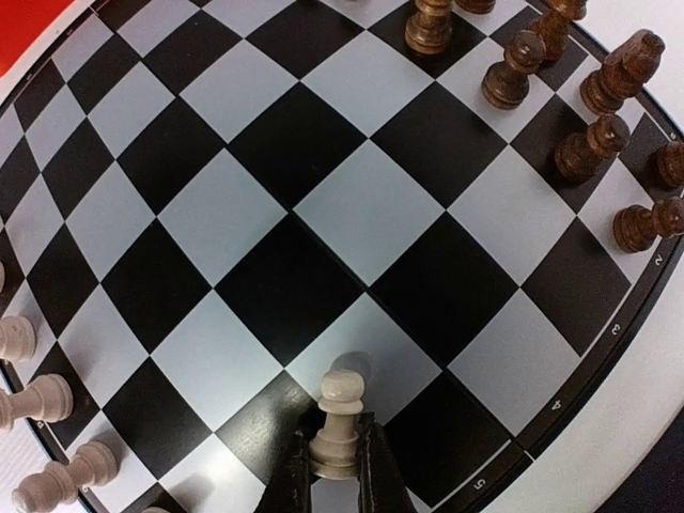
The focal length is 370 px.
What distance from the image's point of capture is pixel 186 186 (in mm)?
110

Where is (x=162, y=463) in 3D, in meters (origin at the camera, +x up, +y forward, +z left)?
(-0.068, 0.099, 0.056)

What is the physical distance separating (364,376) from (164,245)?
0.241 ft

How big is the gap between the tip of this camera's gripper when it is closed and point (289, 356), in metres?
0.028

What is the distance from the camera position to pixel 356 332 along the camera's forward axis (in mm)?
100

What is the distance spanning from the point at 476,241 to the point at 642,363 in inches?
3.61

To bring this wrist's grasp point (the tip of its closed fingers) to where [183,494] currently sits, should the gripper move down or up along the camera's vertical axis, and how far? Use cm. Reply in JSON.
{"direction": "down", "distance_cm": 2.6}

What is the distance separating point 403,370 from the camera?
0.321 ft

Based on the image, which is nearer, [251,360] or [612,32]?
[251,360]

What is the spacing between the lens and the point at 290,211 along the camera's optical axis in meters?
0.106

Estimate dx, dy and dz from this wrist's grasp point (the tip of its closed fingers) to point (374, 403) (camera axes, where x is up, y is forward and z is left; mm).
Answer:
(11, 4, -12)

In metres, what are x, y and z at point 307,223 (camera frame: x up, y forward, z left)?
(0.010, 0.105, 0.008)

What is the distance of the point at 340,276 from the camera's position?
0.103m

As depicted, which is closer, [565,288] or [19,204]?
[565,288]

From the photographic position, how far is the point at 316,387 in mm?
99

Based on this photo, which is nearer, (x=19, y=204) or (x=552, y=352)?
(x=552, y=352)

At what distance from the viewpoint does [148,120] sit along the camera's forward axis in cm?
11.6

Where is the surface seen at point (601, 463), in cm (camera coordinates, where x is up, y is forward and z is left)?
(-7.9, 10.0, -10.3)

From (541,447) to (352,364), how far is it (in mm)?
67

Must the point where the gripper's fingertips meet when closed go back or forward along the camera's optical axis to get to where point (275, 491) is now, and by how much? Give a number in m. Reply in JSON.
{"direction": "back", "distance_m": 0.030}

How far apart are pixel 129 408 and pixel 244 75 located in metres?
0.120

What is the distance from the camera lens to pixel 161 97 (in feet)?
0.382

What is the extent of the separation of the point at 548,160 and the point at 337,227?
7.2cm

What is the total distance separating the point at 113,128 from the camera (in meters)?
0.117

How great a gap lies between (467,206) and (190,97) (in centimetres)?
10.0
